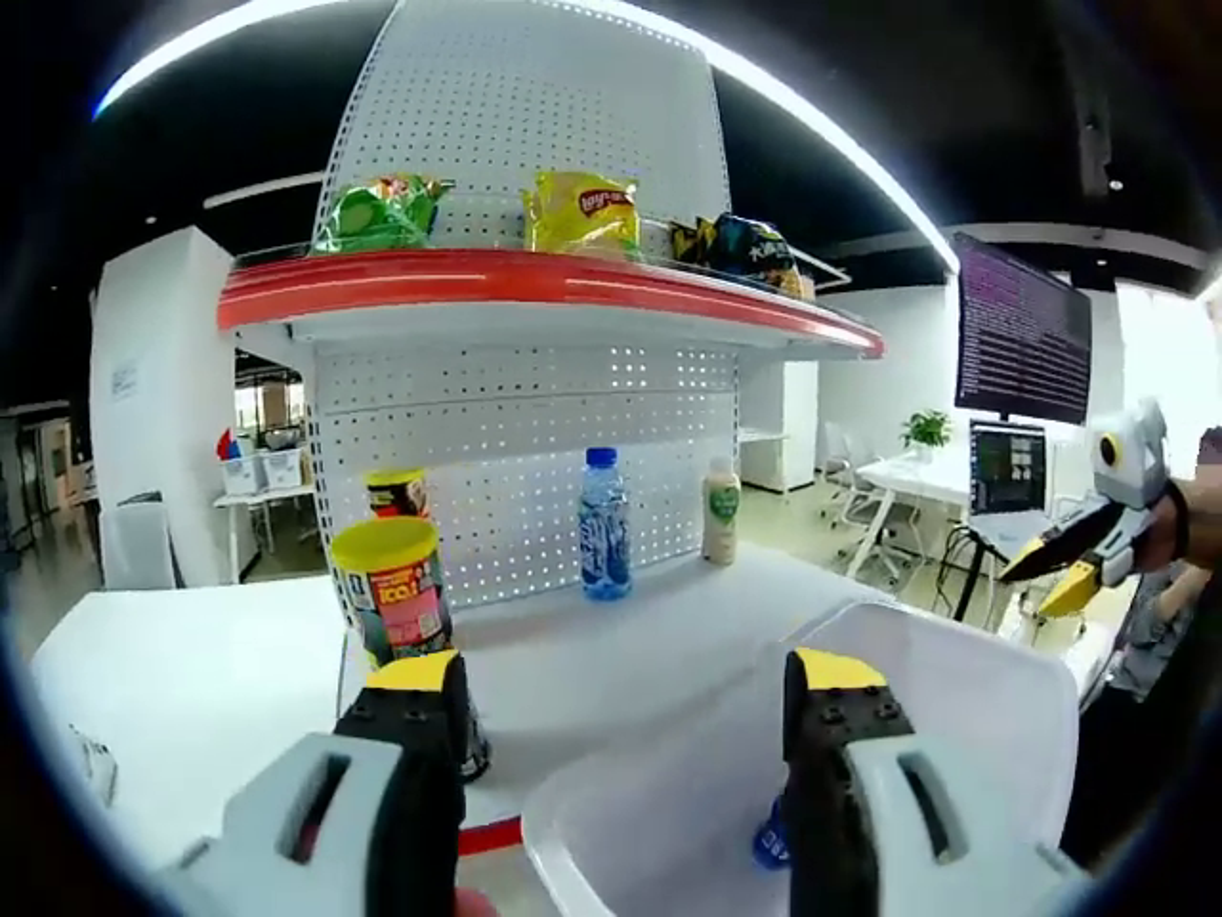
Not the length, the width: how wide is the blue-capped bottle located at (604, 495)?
~62 mm.
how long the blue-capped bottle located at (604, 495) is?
~204 mm.
